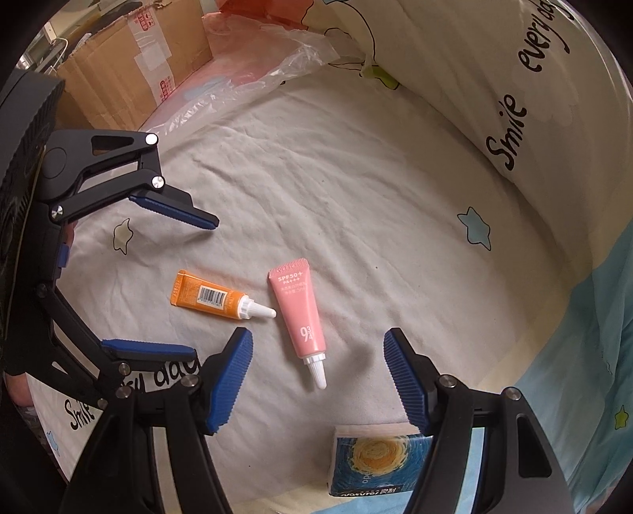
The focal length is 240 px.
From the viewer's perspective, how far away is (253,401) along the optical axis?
0.12 meters

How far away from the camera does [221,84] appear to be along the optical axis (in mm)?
210

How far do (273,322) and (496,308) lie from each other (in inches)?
5.84

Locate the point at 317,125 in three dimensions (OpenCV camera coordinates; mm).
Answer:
(0, -123, 179)

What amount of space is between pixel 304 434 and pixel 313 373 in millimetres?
41

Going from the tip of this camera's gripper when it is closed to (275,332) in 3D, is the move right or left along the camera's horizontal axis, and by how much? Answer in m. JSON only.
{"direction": "left", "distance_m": 0.025}

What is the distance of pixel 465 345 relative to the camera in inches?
4.99

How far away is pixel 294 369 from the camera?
0.13m

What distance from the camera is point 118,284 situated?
0.15 metres

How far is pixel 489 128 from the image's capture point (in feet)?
0.44

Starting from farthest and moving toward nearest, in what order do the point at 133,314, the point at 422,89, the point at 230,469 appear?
1. the point at 422,89
2. the point at 133,314
3. the point at 230,469

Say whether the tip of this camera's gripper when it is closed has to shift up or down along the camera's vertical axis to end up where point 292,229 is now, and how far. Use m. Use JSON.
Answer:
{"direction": "up", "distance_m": 0.063}

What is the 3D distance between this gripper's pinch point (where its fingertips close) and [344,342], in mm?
15

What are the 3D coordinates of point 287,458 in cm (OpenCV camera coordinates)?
(-1.8, 11.2, 11.2)

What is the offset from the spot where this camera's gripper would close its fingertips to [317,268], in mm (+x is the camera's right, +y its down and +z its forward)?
(-1, -38, 15)

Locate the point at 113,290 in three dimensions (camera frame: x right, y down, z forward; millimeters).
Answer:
(-165, 16, 144)

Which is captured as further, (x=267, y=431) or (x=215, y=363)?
(x=267, y=431)

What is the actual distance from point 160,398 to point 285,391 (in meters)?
0.07

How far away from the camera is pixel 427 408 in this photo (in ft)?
0.20

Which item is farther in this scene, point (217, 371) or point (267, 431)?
point (267, 431)

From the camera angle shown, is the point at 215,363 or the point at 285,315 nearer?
the point at 215,363

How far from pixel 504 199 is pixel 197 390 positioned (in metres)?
0.24

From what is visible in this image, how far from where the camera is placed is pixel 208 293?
13.3 centimetres

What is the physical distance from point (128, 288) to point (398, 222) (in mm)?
203

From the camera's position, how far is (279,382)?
126 mm

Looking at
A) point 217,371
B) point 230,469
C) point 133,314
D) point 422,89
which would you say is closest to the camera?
point 217,371

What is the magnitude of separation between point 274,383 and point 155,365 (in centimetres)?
7.2
